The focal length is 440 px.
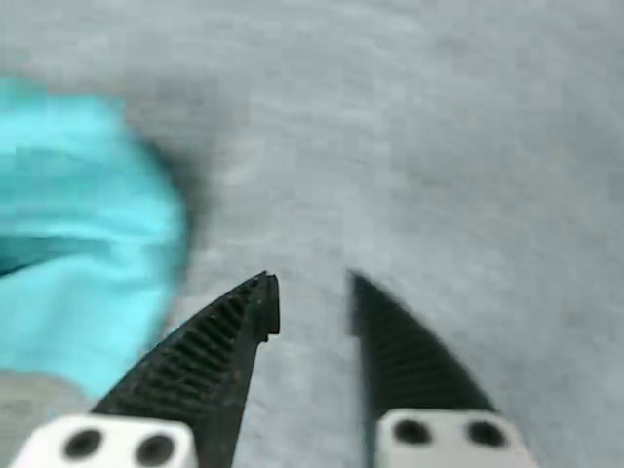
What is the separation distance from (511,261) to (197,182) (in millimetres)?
145

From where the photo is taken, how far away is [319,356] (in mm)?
209

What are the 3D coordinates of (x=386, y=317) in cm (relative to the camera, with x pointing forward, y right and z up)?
(11.2, 2.0, -2.3)

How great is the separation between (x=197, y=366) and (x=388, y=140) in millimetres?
129

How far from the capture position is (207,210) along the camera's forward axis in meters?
0.19

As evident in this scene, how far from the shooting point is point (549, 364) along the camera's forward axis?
0.21m

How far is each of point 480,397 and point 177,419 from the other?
2.24 inches

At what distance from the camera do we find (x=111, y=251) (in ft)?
0.65

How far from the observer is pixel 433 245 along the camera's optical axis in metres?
0.20

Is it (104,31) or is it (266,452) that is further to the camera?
(266,452)

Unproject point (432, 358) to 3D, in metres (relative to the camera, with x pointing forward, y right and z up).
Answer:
(0.096, 0.027, -0.028)

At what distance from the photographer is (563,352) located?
213mm

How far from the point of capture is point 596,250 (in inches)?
8.04

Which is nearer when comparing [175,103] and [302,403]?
[175,103]

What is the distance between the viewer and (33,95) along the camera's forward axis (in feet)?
0.60

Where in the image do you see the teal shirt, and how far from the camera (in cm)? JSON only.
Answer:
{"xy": [79, 245], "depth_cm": 19.7}

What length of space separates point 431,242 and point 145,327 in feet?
0.45
